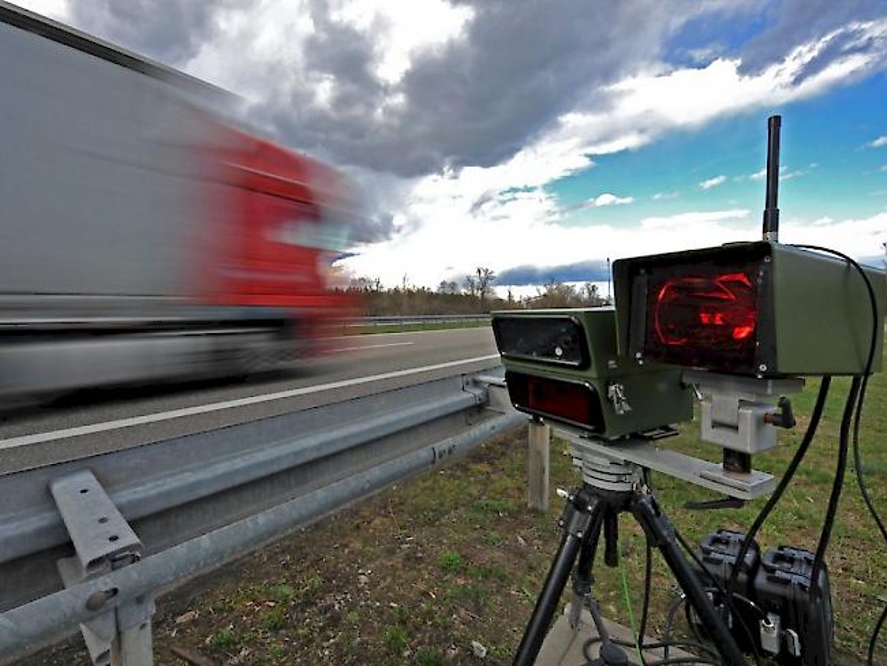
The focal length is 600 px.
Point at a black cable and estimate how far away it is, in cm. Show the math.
Pixel: (835, 486)
Endpoints: (811, 601), (857, 377)
Size in pixels = sqrt((857 - 811)**2 + (601 - 377)**2) = 229 px
Real size ~ 40.5 cm
Distance = focal length * real size / size in pixels = 600 * 40.5 / 229 = 106.1 cm
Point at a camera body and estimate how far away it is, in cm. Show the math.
Pixel: (584, 373)
Endpoints: (493, 330), (689, 419)
Size in pixels = sqrt((689 - 493)**2 + (419 - 330)**2) = 215 px
Real size ~ 39.1 cm
Distance = focal length * real size / size in pixels = 600 * 39.1 / 215 = 109.1 cm
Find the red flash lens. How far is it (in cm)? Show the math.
Pixel: (706, 311)
Endpoints: (654, 315), (756, 309)
Size in pixels = sqrt((756 - 654)**2 + (315 - 309)**2) = 102 px
Real size ~ 14.7 cm
Distance = focal length * real size / size in pixels = 600 * 14.7 / 102 = 86.5 cm
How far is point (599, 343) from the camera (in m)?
1.00
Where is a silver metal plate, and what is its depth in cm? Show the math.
Pixel: (677, 464)
Endpoints: (557, 429), (773, 489)
Size in pixels = sqrt((773 - 557)**2 + (489 - 429)**2) = 224 px
Real size ~ 38.0 cm
Distance = focal length * real size / size in pixels = 600 * 38.0 / 224 = 101.8 cm
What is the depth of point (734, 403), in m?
0.91
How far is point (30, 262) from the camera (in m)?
0.95
